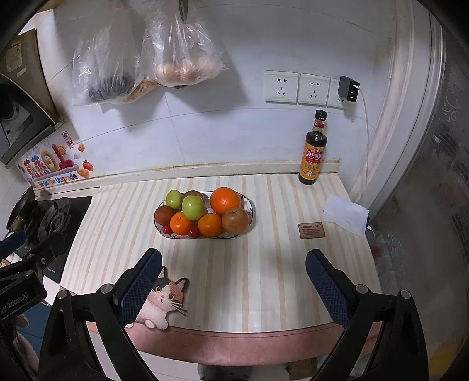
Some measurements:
**If you slide a sheet of paper up over the printed photo from its bottom edge, which of the sauce bottle near (316,140) or the brown fruit near (235,220) gets hidden first?**
the brown fruit

**Reading the scene right to left like a line of text, which comes first, the green apple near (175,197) or the sauce bottle near (316,140)?**
the sauce bottle

**Suppose the green apple got nudged directly away from the sauce bottle near (316,140). Would it move to the right or left in the image?**
left

